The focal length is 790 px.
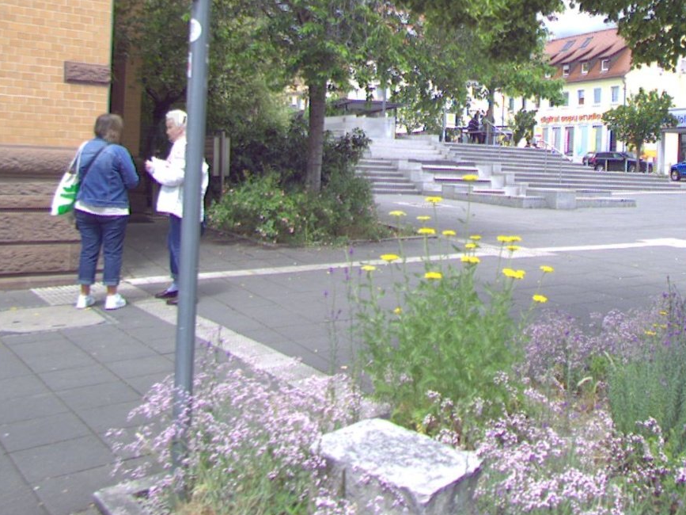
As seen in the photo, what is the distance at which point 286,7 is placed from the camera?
9925mm

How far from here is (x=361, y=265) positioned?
365 inches

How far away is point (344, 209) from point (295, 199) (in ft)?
2.58

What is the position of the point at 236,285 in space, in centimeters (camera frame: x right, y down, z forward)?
(-103, 25, 800)

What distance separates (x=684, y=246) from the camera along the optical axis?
11417 mm

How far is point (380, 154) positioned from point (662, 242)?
45.6 ft

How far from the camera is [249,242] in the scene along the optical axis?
35.6ft

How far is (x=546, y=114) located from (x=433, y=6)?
70.4m

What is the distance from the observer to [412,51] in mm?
10434

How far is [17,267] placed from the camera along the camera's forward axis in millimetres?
7948

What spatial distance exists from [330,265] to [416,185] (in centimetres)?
1302

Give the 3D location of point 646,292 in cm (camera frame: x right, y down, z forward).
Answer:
(310, 35, 785)

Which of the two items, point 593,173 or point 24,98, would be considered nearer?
point 24,98

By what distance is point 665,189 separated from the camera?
2567cm

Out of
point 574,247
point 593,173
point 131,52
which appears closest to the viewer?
point 574,247

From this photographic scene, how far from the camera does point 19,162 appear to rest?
779 centimetres

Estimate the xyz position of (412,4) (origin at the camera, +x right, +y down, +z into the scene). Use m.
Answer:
(0.42, -1.44, 4.53)

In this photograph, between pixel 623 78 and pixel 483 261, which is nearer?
pixel 483 261

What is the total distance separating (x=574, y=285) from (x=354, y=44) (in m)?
4.00

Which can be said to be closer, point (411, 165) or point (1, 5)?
point (1, 5)

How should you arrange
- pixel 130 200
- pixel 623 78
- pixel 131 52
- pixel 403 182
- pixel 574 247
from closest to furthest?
pixel 130 200 → pixel 574 247 → pixel 131 52 → pixel 403 182 → pixel 623 78

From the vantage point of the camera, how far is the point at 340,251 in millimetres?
10219

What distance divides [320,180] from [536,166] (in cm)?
1516
